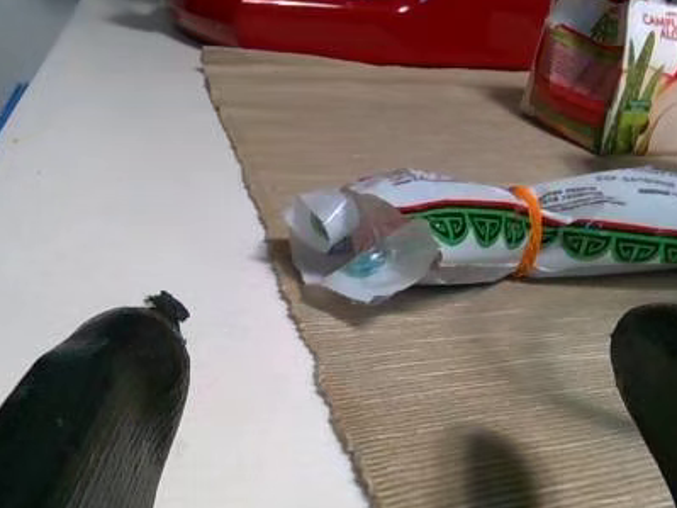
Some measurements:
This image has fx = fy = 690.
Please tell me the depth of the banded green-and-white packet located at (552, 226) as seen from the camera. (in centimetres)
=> 19.0 centimetres
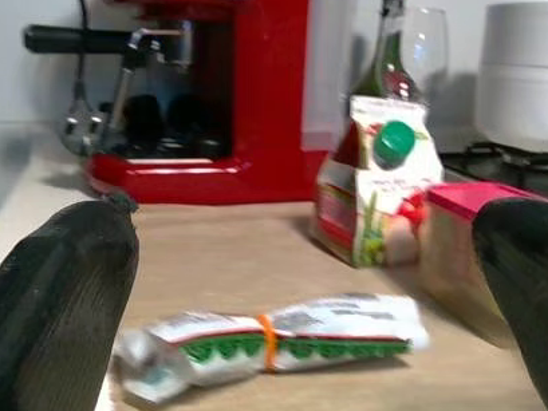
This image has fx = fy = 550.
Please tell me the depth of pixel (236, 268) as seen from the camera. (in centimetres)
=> 37.5 centimetres
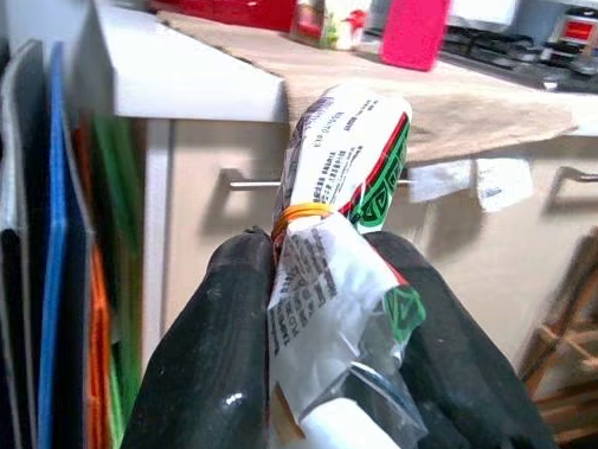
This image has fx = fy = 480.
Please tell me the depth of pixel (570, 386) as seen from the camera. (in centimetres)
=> 87.1 centimetres
